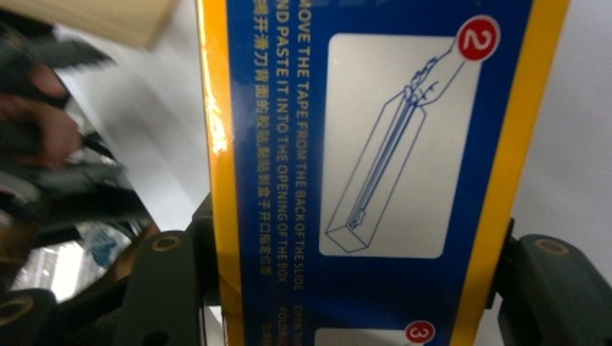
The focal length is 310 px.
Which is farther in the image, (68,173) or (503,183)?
(68,173)

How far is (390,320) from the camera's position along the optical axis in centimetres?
7.6

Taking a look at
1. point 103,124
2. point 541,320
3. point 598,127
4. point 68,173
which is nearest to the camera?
point 541,320

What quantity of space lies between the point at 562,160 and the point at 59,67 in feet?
0.957

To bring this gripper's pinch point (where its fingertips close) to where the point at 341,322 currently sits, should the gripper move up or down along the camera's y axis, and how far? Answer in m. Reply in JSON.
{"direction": "down", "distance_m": 0.030}

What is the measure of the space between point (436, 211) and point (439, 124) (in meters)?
0.018

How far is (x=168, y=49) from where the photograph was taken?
0.290 meters

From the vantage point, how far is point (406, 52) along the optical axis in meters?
0.056

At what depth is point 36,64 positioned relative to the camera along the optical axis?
0.190 m

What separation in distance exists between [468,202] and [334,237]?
0.029 metres

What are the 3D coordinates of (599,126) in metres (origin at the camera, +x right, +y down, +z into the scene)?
(0.139, -0.022, 0.148)

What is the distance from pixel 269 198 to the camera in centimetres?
6.6

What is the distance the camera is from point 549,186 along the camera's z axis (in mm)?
157

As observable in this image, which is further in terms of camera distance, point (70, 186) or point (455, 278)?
point (70, 186)

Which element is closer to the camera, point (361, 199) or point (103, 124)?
point (361, 199)

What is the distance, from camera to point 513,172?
63mm

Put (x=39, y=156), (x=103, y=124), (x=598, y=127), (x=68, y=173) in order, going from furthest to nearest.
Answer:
(x=103, y=124) → (x=39, y=156) → (x=68, y=173) → (x=598, y=127)

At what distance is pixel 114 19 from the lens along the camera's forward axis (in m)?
0.259

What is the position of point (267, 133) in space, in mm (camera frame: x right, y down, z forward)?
(-7, -8, 62)

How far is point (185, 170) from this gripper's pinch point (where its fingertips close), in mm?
204

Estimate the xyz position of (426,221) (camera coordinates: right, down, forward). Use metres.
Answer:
(0.026, 0.010, 0.066)

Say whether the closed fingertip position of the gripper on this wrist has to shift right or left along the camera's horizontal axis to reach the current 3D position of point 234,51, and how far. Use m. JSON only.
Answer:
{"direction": "left", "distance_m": 0.022}

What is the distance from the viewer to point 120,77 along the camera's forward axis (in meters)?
0.325

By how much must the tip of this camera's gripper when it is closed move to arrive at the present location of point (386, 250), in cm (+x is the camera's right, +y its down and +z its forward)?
(0.9, 1.1, -4.3)

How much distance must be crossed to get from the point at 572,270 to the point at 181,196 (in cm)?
27.6
